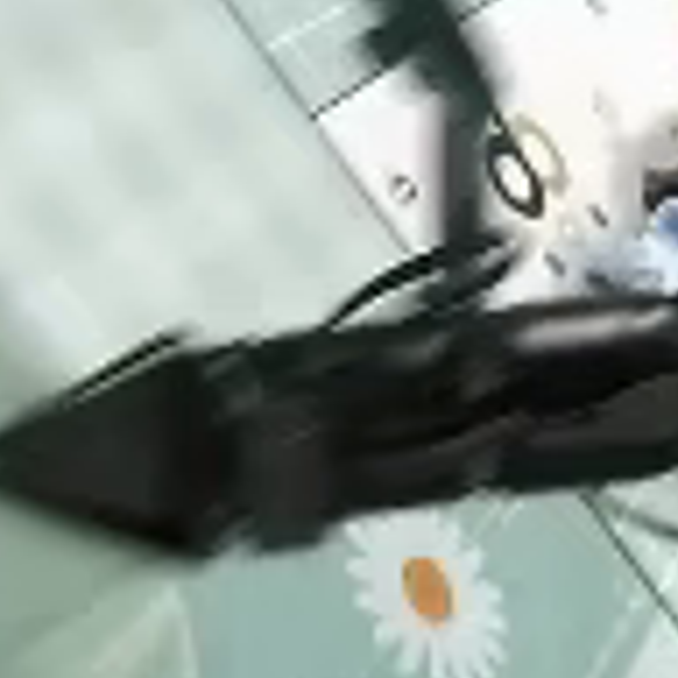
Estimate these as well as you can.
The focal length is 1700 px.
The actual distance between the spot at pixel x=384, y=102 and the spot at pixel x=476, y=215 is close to 9.1 centimeters.
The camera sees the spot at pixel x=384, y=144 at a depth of 105.2 centimeters.
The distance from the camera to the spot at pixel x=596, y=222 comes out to 119.5 centimeters.
